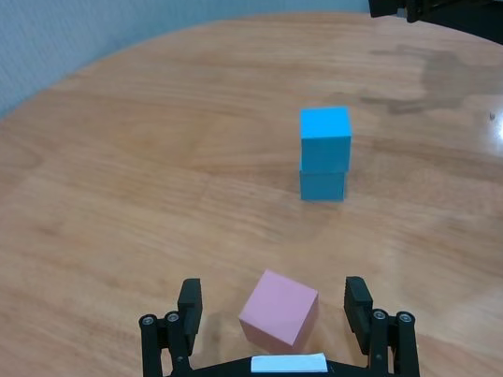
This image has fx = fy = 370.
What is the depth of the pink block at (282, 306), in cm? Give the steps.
Real size ≈ 3.9 cm
Opposite edges: (263, 348), (294, 281)
Apparent size = √((294 − 263)² + (348 − 281)²) = 74 px
Depth = focal length × real size / apparent size = 370 × 3.9 / 74 = 19.5 cm
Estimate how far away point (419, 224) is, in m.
0.237
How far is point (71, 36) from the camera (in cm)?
44.2
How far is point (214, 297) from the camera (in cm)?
22.3
